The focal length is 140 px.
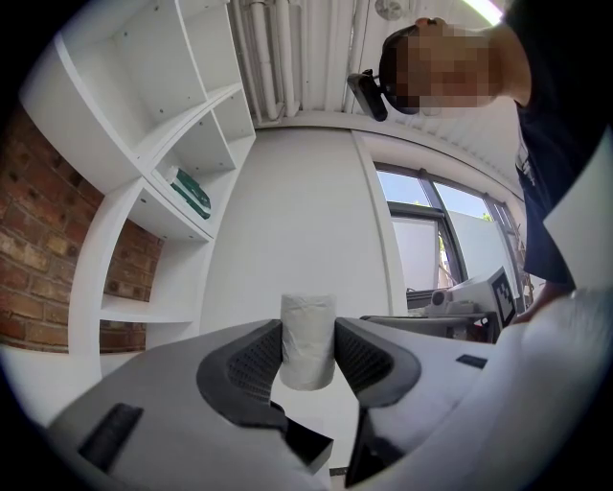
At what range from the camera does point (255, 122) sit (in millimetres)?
1247

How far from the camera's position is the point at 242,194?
3.138 feet

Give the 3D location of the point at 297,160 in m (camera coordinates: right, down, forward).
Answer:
(-0.081, -0.700, 1.099)

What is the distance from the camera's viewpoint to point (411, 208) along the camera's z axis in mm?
1247

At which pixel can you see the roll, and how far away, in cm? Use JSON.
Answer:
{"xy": [307, 339], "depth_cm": 9.6}

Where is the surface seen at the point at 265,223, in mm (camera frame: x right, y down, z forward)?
(-250, -127, 849)

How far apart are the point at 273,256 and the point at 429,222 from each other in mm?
1669

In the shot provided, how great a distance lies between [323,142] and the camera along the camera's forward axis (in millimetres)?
1232

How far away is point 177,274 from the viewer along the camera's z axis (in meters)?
0.37

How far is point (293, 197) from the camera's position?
0.93 metres

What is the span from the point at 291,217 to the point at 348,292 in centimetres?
53.1

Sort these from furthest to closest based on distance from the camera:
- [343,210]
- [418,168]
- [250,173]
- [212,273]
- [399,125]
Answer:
[418,168]
[399,125]
[250,173]
[343,210]
[212,273]

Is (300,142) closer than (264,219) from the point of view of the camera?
No

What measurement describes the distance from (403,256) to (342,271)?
0.87 meters

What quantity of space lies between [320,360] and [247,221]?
2.918ft

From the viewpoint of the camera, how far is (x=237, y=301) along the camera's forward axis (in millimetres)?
667

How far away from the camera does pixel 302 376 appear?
0.292ft

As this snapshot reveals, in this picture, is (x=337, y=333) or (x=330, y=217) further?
(x=330, y=217)
